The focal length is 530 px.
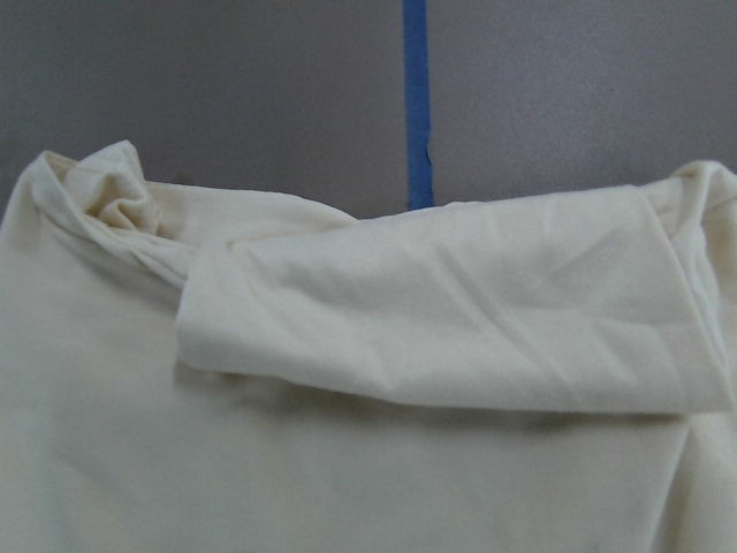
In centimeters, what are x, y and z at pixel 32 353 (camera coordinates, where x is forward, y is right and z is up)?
(19.8, -12.5, -2.9)

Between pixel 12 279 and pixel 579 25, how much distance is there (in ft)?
0.82

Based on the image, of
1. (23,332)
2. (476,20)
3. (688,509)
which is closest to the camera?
(688,509)

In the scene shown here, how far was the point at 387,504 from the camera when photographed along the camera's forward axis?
0.18 metres

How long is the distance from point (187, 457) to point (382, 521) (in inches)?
2.84

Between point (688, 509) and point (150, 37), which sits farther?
point (150, 37)

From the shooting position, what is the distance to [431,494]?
182 mm

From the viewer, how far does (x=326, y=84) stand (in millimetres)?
226

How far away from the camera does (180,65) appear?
0.23 meters

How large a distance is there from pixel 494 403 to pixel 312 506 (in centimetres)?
7.2

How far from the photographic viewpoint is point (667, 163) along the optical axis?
208mm

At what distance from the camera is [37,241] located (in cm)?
20.8

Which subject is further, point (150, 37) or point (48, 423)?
point (150, 37)

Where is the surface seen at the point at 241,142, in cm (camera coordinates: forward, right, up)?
(22.3, -5.4, 5.5)

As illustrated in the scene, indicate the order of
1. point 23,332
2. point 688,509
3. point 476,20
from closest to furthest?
1. point 688,509
2. point 23,332
3. point 476,20

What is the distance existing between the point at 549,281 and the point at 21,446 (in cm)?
19.6

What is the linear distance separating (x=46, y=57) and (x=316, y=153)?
5.30 inches

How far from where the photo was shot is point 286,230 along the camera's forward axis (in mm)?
204

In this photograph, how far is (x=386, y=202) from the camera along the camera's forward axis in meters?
0.21

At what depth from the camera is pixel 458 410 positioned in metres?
0.19

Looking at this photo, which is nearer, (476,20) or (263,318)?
(263,318)

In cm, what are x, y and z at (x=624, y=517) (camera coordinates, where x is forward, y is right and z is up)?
(17.5, 8.4, -8.0)

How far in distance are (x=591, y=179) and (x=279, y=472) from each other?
16.1 centimetres
